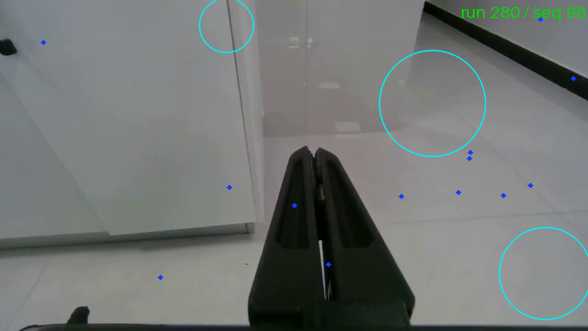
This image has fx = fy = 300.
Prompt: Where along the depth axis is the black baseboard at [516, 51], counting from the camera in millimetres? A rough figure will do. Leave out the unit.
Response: 1721

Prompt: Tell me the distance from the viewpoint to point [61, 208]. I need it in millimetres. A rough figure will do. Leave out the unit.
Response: 716

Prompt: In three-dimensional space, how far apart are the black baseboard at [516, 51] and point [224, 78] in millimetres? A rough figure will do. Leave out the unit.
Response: 1938

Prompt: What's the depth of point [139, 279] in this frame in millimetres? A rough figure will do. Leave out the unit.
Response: 762

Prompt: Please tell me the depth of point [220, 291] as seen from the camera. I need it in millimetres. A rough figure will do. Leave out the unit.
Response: 732

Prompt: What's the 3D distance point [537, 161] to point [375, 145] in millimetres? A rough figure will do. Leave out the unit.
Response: 559

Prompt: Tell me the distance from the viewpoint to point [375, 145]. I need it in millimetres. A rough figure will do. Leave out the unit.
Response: 1124

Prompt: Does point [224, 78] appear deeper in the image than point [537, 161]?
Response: no

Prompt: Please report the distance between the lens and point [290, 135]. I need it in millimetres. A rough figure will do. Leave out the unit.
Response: 1287

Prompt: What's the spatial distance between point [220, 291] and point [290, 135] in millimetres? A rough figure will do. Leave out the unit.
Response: 729

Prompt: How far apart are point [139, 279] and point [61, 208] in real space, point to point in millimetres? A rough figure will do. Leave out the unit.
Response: 259

